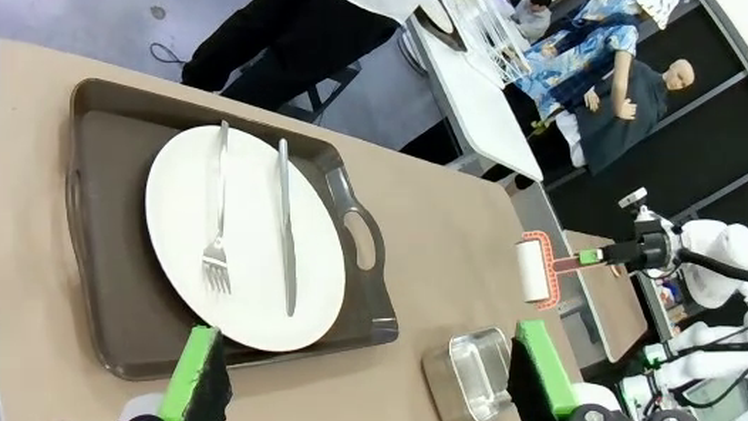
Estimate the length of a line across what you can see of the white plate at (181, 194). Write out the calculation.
Physical span ≈ 25.1 cm
Opposite edges: (176, 137), (313, 342)
Apparent span = √((313 - 176)² + (342 - 137)²) = 247 px
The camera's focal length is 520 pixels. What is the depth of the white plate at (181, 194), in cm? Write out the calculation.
Depth = focal length × physical span / apparent span = 520 × 25.1 / 247 = 52.8 cm
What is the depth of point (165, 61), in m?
1.605
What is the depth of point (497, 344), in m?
0.767
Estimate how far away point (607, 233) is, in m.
4.429
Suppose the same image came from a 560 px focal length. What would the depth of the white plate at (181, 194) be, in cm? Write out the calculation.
Depth = focal length × physical span / apparent span = 560 × 25.1 / 247 = 56.9 cm
